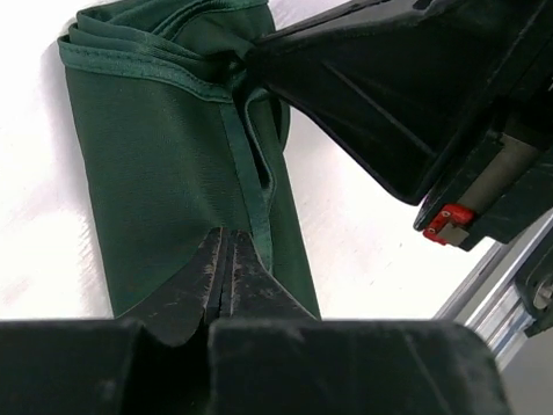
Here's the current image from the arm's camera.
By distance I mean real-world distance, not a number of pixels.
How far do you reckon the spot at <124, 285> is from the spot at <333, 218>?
The segment joining the spot at <124, 285> and the spot at <333, 218> has a length of 12 cm.
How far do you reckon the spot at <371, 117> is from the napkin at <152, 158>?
The segment joining the spot at <371, 117> and the napkin at <152, 158> has a length of 8 cm.
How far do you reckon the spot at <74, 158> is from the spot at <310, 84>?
The segment joining the spot at <74, 158> and the spot at <310, 84> has a length of 9 cm.
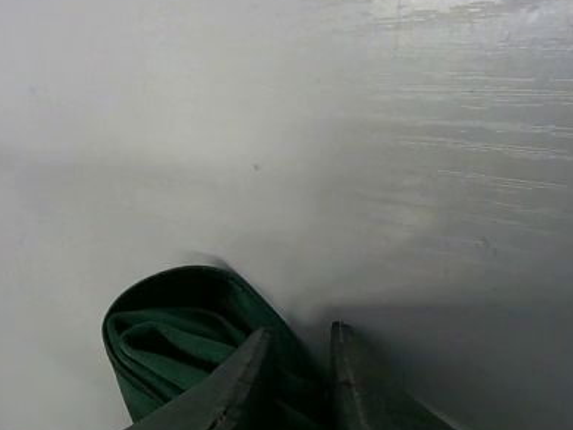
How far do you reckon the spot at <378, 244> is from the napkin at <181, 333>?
The segment joining the spot at <378, 244> and the napkin at <181, 333> has a length of 6 cm.
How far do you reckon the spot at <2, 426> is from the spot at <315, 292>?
The segment joining the spot at <2, 426> and the spot at <315, 292> has a length of 42 cm.
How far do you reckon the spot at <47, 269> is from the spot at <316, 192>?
The segment joining the spot at <47, 269> and the spot at <316, 192> has a length of 18 cm.
